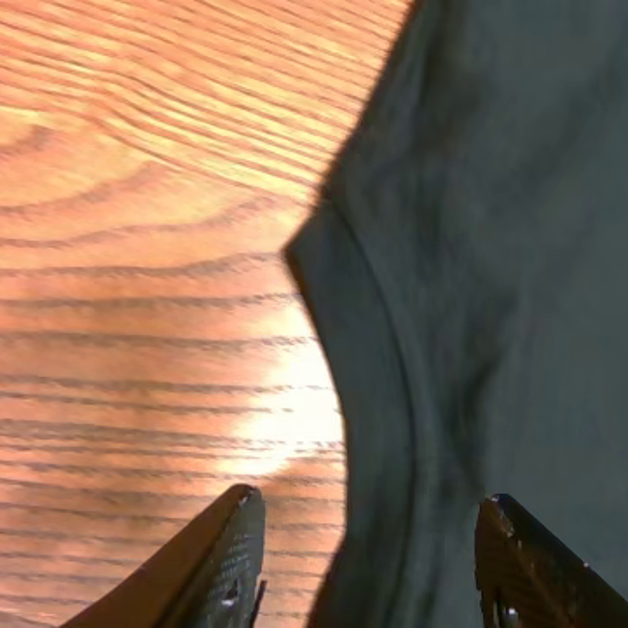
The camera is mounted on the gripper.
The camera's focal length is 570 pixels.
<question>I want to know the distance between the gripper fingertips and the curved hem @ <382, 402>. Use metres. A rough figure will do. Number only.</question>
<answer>0.07</answer>
